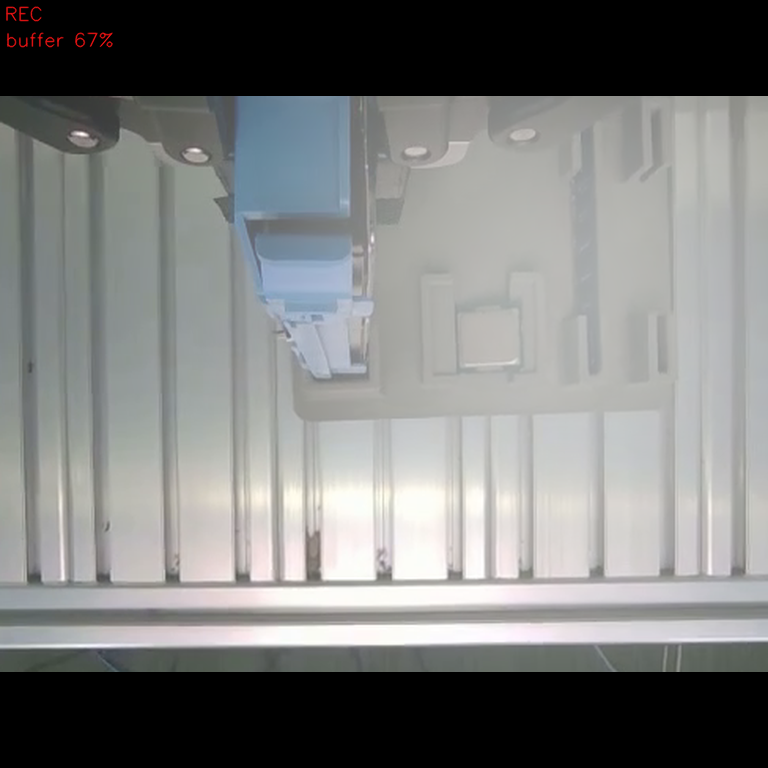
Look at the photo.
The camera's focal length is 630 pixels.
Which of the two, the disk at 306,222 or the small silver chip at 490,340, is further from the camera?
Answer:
small silver chip
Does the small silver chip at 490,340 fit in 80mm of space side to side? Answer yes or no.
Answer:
Yes.
